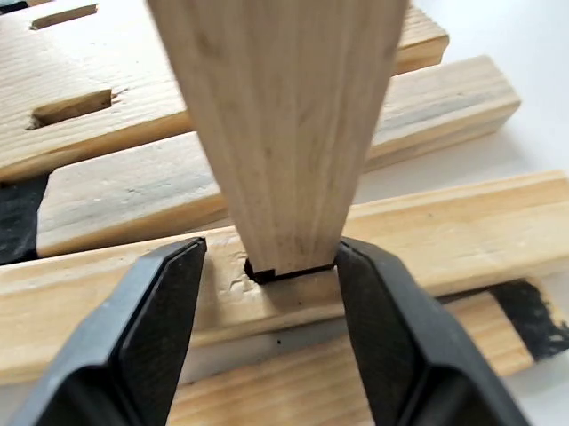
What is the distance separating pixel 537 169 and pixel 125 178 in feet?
0.624

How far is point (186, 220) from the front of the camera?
118mm

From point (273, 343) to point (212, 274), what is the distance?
0.036 m

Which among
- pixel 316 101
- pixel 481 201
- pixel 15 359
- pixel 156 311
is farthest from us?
pixel 481 201

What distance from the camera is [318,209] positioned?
6.5 centimetres

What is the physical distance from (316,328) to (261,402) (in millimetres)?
32

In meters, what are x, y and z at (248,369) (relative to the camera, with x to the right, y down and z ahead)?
(-0.011, 0.051, 0.098)

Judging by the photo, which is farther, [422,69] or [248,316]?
[422,69]

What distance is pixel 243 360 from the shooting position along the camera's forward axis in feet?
0.335

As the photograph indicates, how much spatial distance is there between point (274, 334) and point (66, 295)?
2.97 inches

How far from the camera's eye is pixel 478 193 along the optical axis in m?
0.114

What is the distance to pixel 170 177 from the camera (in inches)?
4.55

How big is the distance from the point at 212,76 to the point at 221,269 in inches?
2.87

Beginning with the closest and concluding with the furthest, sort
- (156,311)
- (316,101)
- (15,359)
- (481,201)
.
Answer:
(316,101), (156,311), (15,359), (481,201)

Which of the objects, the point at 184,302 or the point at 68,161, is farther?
the point at 68,161

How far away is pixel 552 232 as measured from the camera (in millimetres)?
104

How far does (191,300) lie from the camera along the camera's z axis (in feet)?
0.274

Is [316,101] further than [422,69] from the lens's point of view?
No

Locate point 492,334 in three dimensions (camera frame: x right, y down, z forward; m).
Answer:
(0.079, 0.039, 0.099)

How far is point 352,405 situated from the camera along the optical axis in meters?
0.091

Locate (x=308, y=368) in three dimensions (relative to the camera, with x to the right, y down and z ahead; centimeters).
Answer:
(1.0, 5.0, 9.6)

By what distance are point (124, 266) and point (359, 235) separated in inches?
3.51

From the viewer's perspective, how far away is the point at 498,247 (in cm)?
10.3
